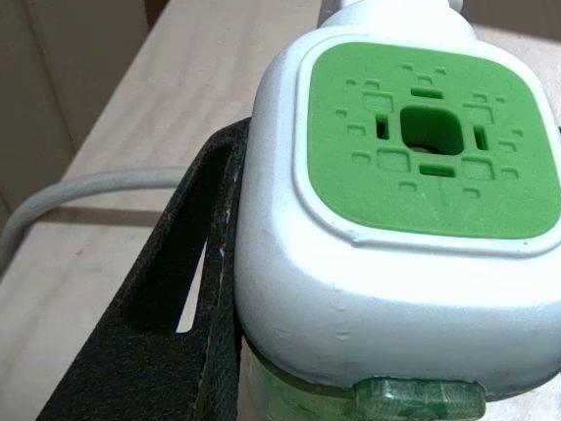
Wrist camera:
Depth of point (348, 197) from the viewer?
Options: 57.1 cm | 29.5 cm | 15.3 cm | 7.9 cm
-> 7.9 cm
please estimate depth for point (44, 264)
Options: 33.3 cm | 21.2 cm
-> 21.2 cm
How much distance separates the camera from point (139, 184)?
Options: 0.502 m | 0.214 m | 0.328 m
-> 0.214 m
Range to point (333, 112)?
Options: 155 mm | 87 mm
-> 87 mm
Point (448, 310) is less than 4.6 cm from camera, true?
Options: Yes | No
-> No
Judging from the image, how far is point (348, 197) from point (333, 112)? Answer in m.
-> 0.015 m
